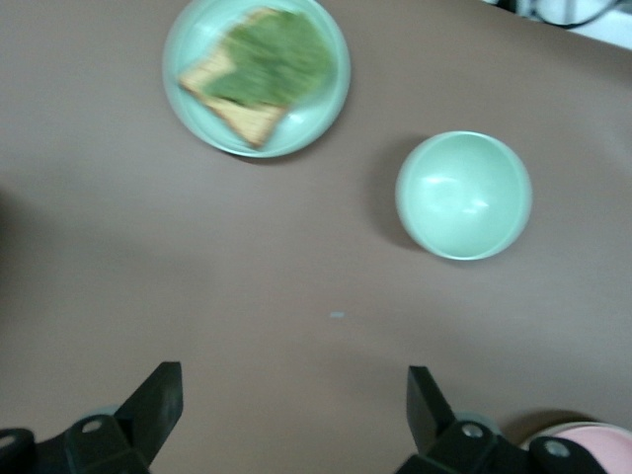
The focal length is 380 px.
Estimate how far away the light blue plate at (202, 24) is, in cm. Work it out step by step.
Actual size ≈ 22.1 cm
Edge pixels: (163, 79), (350, 79)
Size in pixels = 350 - 163 = 187 px
Distance = focal length · actual size / size in pixels = 380 · 22.1 / 187 = 44.9 cm
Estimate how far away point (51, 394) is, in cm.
45.0
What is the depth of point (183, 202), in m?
0.451
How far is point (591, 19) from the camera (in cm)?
45.4
